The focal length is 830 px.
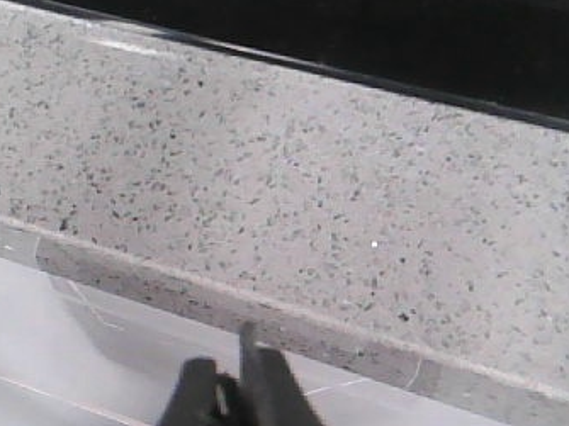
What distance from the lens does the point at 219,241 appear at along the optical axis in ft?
0.870

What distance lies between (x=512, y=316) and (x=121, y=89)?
15.1 centimetres

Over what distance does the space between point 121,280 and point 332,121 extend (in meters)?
0.088

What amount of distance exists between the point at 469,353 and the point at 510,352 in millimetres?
11

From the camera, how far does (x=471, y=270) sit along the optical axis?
10.10 inches

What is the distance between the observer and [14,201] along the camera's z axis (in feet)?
0.903

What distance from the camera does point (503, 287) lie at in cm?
25.4

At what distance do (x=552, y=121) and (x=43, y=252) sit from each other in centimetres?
17.2

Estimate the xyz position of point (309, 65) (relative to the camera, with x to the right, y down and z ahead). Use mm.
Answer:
(9, -52, 292)

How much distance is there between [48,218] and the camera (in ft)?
0.892

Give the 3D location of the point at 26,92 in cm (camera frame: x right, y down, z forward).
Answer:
(-9.3, -4.3, 29.5)

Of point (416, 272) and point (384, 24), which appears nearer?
point (416, 272)

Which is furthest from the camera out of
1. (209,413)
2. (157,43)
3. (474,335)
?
(157,43)

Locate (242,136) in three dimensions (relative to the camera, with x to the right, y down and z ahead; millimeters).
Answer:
(-14, -26, 282)

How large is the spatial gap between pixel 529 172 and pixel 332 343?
3.25 inches

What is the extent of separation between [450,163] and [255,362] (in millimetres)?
180

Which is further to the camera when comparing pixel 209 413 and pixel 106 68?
pixel 106 68

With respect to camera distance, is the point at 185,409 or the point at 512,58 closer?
the point at 185,409

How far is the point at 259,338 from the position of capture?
0.887 ft

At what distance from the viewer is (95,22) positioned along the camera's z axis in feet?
1.010

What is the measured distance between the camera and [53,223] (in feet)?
0.889

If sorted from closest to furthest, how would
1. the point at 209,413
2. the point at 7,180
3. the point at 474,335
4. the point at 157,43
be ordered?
the point at 209,413, the point at 474,335, the point at 7,180, the point at 157,43

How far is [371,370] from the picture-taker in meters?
0.263
